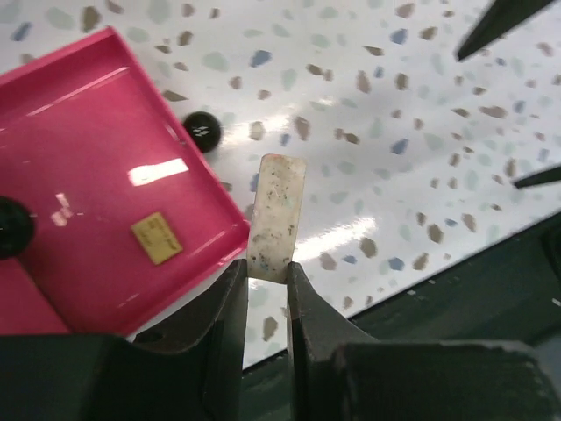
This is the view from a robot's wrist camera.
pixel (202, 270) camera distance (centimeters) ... 24.3
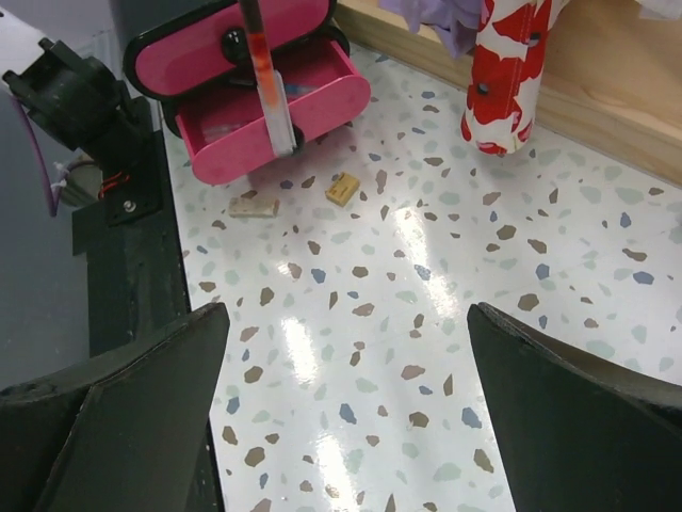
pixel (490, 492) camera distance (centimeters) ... 31.7
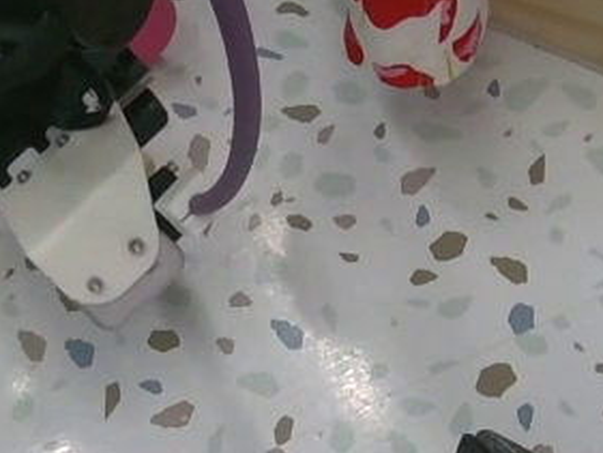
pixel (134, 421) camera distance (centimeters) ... 38.4
